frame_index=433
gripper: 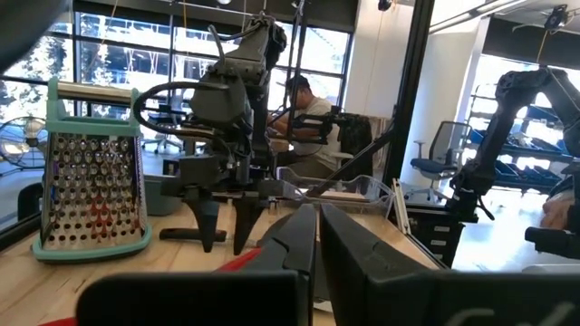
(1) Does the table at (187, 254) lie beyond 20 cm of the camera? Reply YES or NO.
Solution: YES
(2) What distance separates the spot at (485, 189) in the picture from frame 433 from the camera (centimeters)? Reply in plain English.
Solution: It's 80 cm away.
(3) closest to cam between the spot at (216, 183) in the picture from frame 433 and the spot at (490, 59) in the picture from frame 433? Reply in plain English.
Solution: The spot at (216, 183) in the picture from frame 433 is the nearer one.
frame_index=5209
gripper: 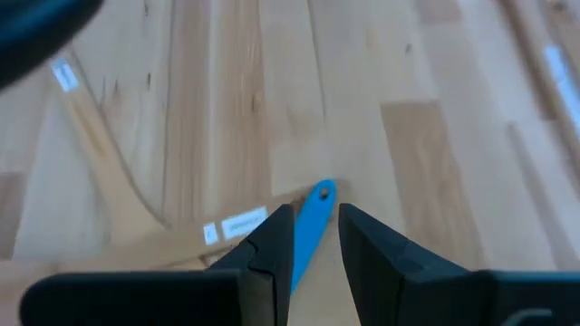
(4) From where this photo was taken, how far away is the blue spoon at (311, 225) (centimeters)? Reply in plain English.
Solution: Approximately 18 cm.
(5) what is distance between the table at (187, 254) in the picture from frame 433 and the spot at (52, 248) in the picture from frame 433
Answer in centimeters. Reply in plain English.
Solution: Looks like 18 cm.
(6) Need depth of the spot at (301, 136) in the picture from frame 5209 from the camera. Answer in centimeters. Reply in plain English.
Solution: About 22 cm.
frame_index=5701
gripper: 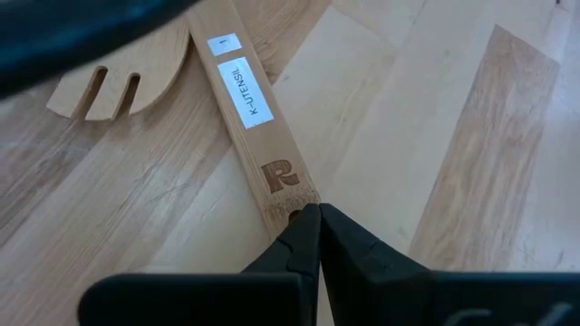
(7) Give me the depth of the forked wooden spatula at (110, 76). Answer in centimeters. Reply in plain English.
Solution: I'd estimate 11 cm.
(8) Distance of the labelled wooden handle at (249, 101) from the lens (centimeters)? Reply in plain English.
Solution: 12 cm.
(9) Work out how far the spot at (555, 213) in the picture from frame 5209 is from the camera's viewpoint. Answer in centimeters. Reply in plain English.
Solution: About 19 cm from the camera.
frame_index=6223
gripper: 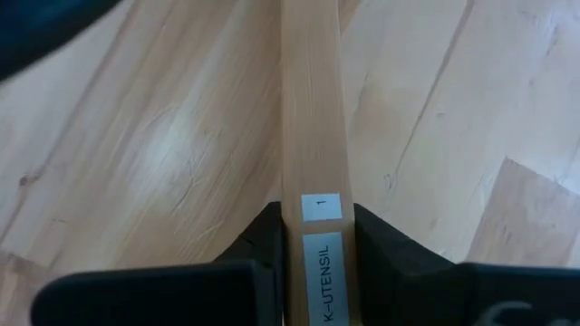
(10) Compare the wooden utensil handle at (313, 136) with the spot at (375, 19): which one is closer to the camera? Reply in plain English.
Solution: The wooden utensil handle at (313, 136) is nearer the lens.
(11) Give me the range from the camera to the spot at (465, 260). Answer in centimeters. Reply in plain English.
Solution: Around 12 cm.
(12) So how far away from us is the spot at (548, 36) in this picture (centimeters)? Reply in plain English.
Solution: 13 cm.
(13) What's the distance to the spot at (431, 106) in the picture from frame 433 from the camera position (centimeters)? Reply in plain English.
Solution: Its depth is about 411 cm.
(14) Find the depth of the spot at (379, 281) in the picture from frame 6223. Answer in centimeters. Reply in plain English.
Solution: That's 7 cm.
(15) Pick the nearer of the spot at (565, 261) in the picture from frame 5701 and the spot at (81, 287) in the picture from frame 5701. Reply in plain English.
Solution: Pretty sure it's the spot at (81, 287) in the picture from frame 5701.
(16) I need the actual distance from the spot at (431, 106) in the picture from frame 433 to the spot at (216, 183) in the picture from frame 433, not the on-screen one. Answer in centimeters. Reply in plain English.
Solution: That's roughly 436 cm.
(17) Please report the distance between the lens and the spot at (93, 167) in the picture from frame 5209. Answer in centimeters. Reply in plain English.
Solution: Its depth is about 21 cm.
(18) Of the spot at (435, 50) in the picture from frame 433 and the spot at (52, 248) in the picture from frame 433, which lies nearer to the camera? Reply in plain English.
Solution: Going with the spot at (52, 248) in the picture from frame 433.
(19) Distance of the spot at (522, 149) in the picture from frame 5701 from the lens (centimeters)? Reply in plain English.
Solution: 15 cm from the camera.
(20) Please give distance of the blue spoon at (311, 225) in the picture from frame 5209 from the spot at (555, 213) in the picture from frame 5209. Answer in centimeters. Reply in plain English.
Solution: About 17 cm, straight-line.
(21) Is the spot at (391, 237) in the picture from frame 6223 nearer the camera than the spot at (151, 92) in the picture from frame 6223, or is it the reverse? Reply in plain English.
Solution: The spot at (391, 237) in the picture from frame 6223.
